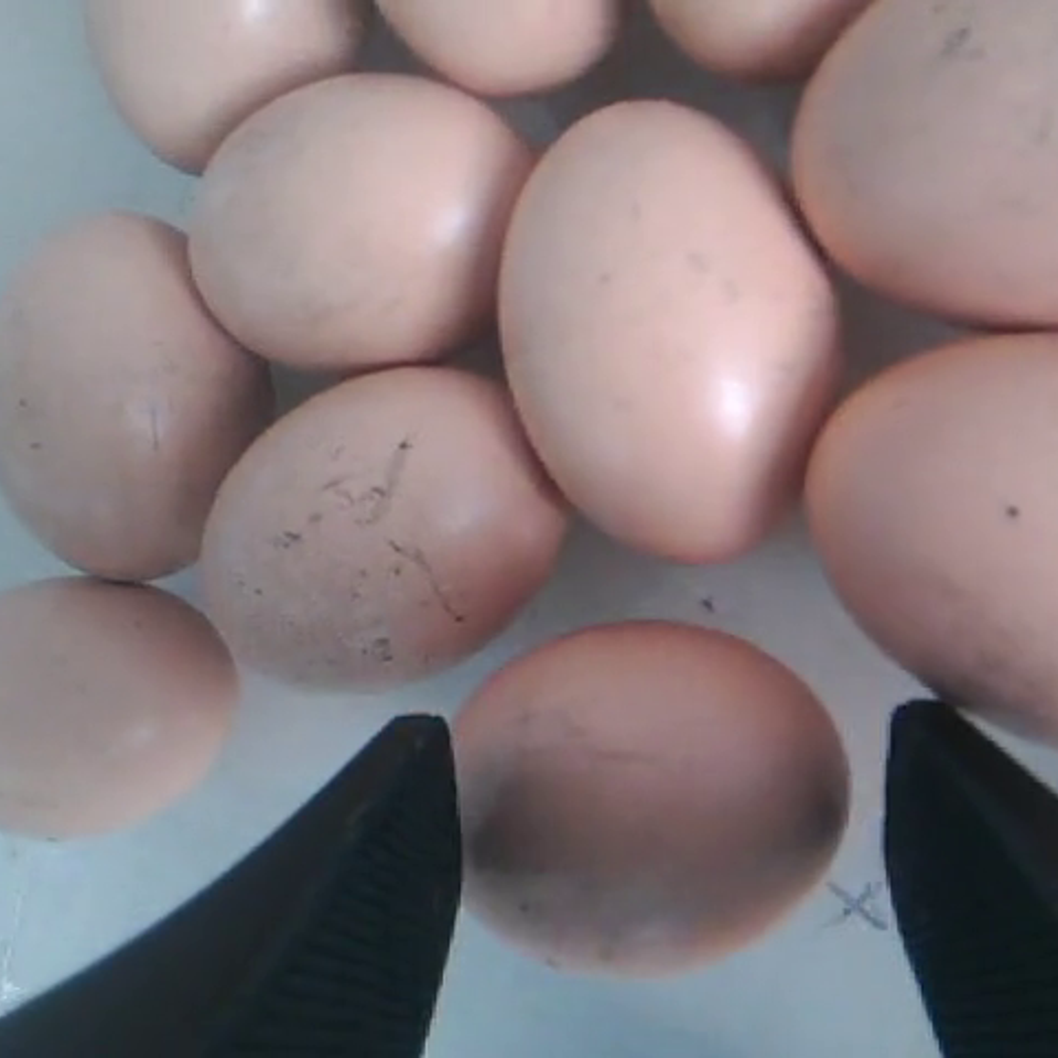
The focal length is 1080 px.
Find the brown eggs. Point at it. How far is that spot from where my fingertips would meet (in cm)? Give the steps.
Where the fingertips would meet: pixel (670, 790), depth ≈ 12.0 cm
Brown eggs: pixel (646, 805), depth ≈ 11.2 cm
Ahead = object depth − fingertip depth = 11.2 − 12.0 = -0.8 cm
Right of the fingertips ≈ -0.2 cm
Down from the fingertips ≈ -0.1 cm
Straight-line distance = √(ahead² + right² + down²) = √((-0.8)² + (-0.2)² + (-0.1)²) = 0.8 cm
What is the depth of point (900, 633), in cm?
10.8
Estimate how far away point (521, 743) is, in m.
0.118
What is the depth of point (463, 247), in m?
0.134
